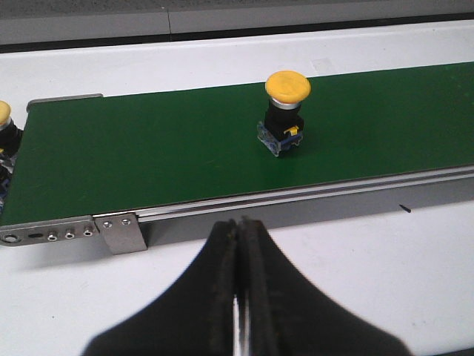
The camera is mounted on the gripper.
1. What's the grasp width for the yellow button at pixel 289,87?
3.7 centimeters
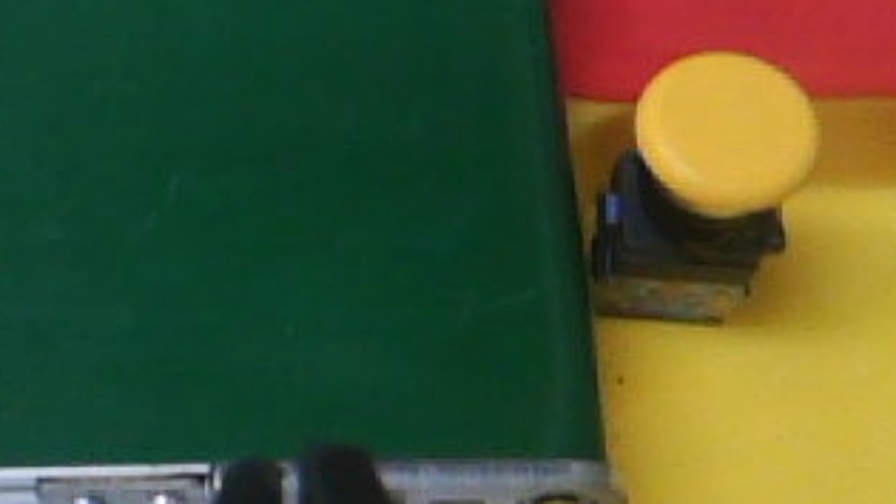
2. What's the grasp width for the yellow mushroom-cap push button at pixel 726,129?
3.8 centimeters
